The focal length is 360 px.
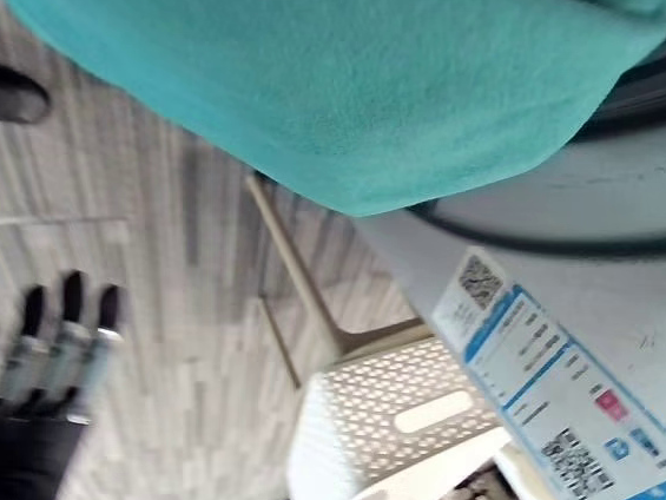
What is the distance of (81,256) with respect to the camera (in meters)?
0.636

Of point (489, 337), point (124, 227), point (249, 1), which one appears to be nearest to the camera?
point (249, 1)

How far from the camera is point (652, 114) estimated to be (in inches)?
4.98

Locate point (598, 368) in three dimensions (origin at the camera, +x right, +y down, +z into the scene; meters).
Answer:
(0.099, 0.044, 0.129)

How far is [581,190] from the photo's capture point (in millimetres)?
140

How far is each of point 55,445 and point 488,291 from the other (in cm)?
20.6

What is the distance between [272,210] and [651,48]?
0.587 meters

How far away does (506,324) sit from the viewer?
159 mm

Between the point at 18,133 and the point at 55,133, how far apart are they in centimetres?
4.4

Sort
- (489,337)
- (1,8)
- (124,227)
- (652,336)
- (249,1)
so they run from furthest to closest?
(124,227)
(1,8)
(489,337)
(652,336)
(249,1)

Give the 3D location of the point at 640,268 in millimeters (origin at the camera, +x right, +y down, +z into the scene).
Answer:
(109, 6, 123)

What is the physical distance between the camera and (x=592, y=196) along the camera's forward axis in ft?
0.449

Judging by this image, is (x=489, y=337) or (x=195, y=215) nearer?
(x=489, y=337)

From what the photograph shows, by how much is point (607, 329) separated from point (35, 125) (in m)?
0.698

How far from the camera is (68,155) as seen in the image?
565 mm

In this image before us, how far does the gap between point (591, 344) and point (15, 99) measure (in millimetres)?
679

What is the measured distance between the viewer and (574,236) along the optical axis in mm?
139

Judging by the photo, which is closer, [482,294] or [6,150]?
[482,294]

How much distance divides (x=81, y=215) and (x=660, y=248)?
0.723 m

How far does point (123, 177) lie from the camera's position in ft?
2.009

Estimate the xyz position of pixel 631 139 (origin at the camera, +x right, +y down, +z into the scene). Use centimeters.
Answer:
(10.8, -4.0, 12.7)

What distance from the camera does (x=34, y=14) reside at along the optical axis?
0.352 feet

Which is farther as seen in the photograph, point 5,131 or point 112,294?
point 5,131
